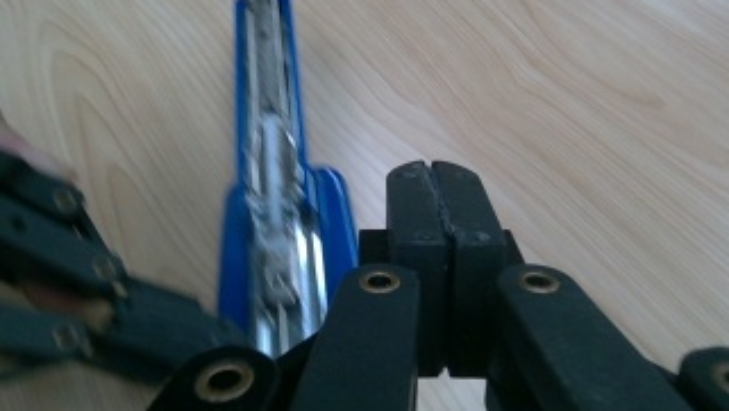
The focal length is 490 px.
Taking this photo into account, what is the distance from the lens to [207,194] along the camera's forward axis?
21.0 centimetres

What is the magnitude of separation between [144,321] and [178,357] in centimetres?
1.3

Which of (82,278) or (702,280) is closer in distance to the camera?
(82,278)

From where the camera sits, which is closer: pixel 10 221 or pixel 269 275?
pixel 10 221

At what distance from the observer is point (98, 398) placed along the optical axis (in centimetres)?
17.1

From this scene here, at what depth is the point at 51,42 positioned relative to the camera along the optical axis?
26.4cm

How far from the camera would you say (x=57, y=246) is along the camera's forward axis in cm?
13.2

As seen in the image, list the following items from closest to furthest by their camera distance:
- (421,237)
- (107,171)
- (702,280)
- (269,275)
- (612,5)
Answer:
(421,237), (269,275), (702,280), (107,171), (612,5)

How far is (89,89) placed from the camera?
0.801 ft

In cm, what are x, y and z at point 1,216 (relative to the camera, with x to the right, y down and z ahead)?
(-9.1, 0.3, 12.7)

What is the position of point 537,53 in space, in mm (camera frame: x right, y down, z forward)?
(87, -77, 240)

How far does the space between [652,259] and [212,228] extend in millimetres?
172

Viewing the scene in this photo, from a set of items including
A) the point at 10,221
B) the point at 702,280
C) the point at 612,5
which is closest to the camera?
the point at 10,221

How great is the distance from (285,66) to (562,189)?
12.5 cm

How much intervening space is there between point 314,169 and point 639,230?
0.430 ft

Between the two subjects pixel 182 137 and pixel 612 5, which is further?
pixel 612 5

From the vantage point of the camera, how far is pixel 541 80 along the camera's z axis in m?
0.231

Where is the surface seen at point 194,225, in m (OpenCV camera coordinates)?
(-0.068, 0.008, 0.202)

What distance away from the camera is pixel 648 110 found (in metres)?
0.219

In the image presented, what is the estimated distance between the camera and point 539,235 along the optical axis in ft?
0.627

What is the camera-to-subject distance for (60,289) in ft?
0.439

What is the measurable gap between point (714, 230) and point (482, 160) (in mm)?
95

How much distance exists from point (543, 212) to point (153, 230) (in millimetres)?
157
